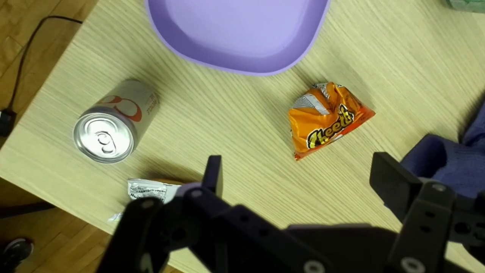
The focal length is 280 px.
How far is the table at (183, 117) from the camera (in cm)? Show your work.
Physical size ≈ 58.4 cm
Edge pixels: (22, 117), (465, 117)
Apparent size = 465 − 22 = 443 px
Distance from the camera = focal length × physical size ÷ apparent size = 280 × 58.4 ÷ 443 = 36.9 cm
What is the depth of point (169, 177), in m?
0.406
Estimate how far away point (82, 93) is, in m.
0.344
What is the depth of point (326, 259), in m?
0.075
